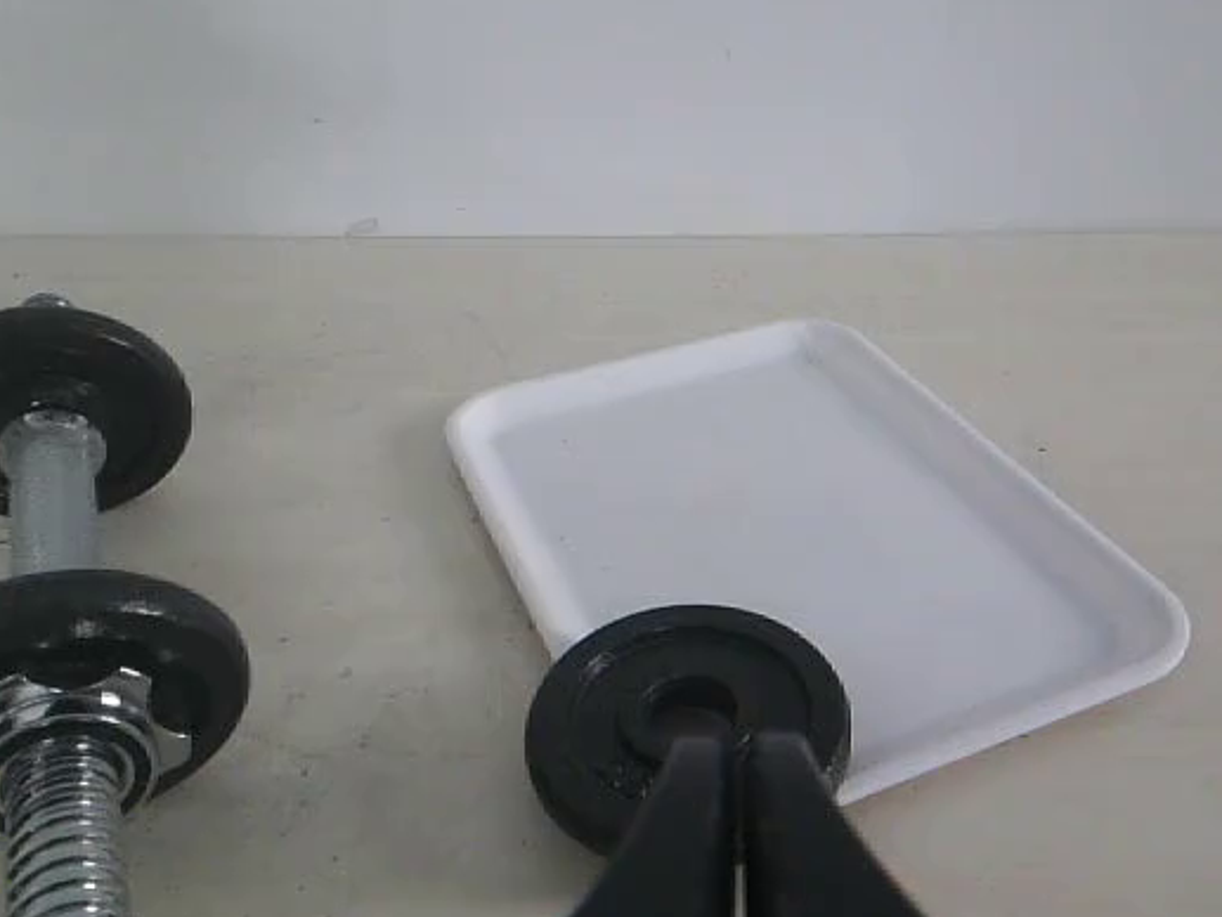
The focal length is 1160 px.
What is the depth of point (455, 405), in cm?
52.3
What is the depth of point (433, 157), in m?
0.651
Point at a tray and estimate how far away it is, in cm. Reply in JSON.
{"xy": [797, 492], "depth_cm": 46.6}
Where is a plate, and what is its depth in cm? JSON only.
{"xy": [613, 722], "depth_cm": 33.4}
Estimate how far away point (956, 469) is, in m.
0.479
